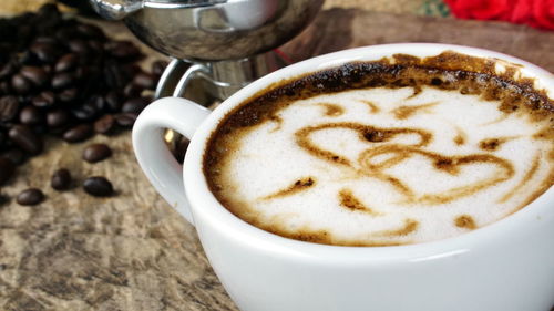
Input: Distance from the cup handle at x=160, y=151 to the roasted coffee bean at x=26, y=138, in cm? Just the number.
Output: 9.3
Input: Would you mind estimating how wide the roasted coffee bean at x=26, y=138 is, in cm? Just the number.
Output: 0.7
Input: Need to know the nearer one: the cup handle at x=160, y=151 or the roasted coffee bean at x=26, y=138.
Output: cup handle
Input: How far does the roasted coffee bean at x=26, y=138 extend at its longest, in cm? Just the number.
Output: 1.3
